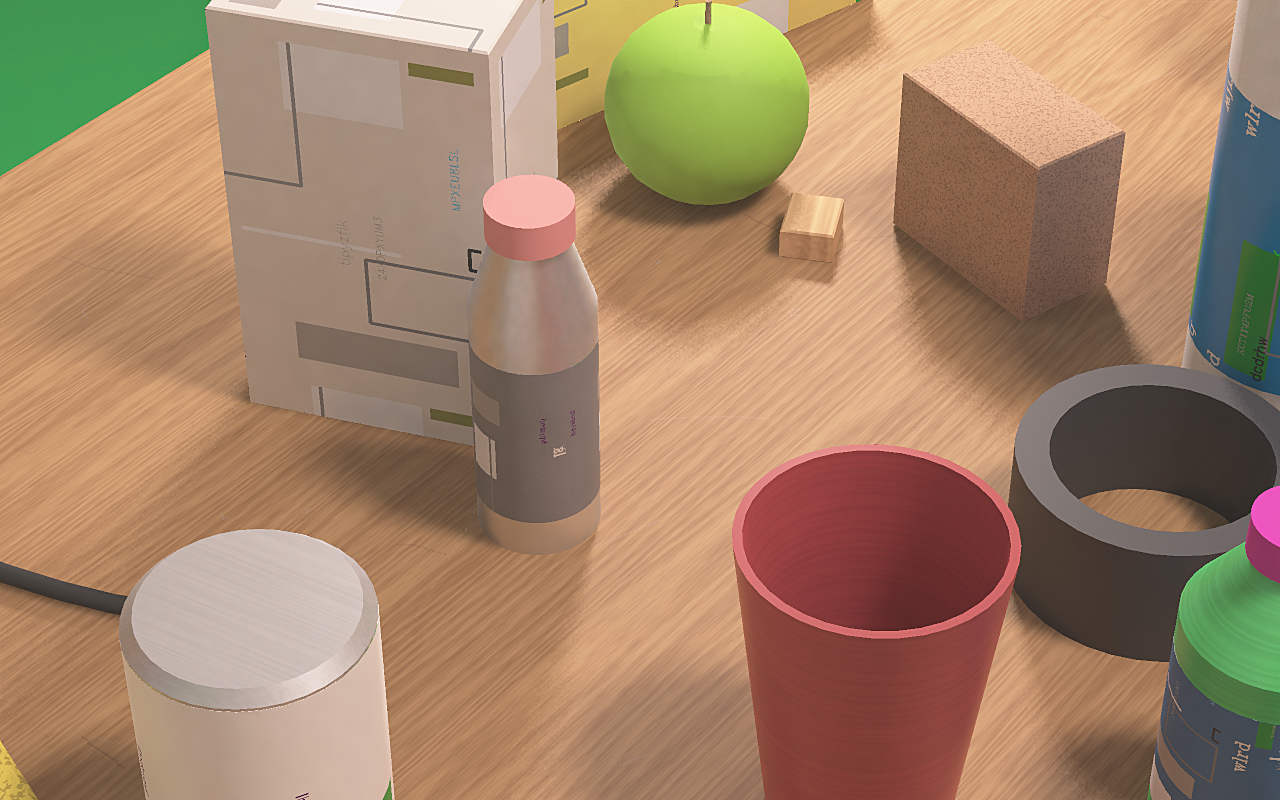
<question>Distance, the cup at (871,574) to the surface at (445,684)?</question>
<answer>approximately 153 millimetres</answer>
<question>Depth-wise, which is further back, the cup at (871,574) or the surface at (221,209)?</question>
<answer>the surface at (221,209)</answer>
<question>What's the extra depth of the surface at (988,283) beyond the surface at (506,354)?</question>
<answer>approximately 164 millimetres</answer>
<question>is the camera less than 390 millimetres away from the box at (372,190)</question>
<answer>no</answer>
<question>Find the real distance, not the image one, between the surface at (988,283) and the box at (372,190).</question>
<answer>approximately 261 millimetres</answer>
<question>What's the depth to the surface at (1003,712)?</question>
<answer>approximately 930 millimetres</answer>
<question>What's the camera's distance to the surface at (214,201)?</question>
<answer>approximately 1153 millimetres</answer>
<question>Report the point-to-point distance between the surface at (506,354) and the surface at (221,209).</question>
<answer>approximately 256 millimetres</answer>
